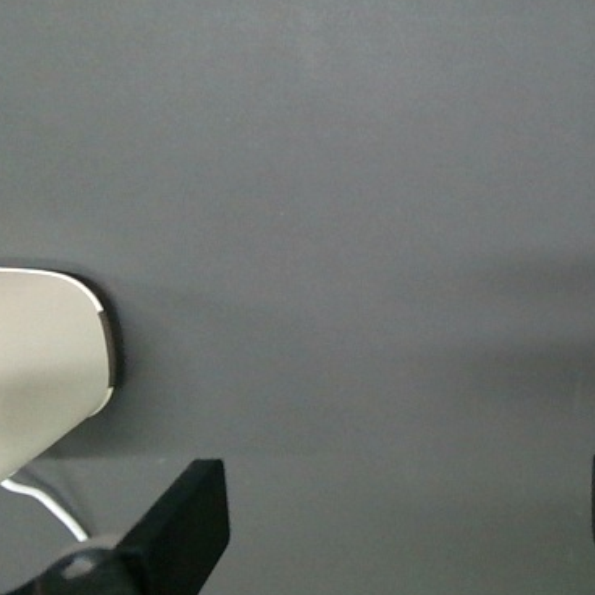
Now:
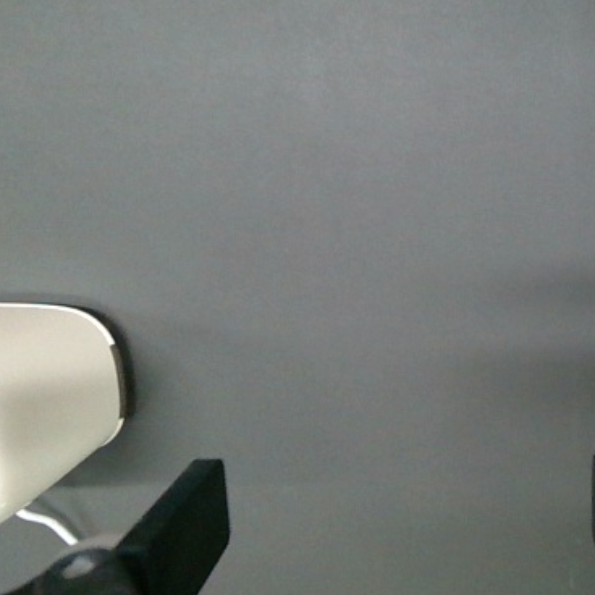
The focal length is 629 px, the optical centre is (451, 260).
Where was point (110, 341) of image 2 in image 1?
[99, 308]
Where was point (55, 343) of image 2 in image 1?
[40, 309]
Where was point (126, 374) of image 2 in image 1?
[116, 342]
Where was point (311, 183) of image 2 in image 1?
[308, 144]
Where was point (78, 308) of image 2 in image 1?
[65, 273]
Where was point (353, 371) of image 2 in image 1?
[350, 339]
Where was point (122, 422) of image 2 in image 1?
[110, 392]
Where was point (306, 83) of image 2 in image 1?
[303, 38]
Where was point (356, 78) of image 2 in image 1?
[356, 33]
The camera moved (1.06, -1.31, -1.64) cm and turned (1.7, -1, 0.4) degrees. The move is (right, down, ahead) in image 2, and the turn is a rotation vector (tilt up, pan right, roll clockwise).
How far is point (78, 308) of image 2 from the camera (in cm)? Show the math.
Same point in image 1: (65, 273)
Lens distortion: small
Corrected for the turn = (65, 273) rotated by (-1.7, 1, -0.4) degrees = (80, 294)
Shift in y = 294 - 308 = -14 px
Pixels from centre = 294 - 260 = 34 px
Depth = (focal length * move down - pixels from centre * move ahead) / shift = (629 * (-1.31) - 34 * (-1.64)) / (-14) = (-823.99 - (-55.76)) / (-14) = -768.23 / (-14) = 54.9 cm
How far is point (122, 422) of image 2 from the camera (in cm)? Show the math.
Same point in image 1: (110, 392)
Lens distortion: small
Corrected for the turn = (110, 392) rotated by (-1.7, 1, -0.4) degrees = (123, 413)
Shift in y = 413 - 422 = -9 px, too small to triangulate
Estimated depth ≈ 57.0 cm
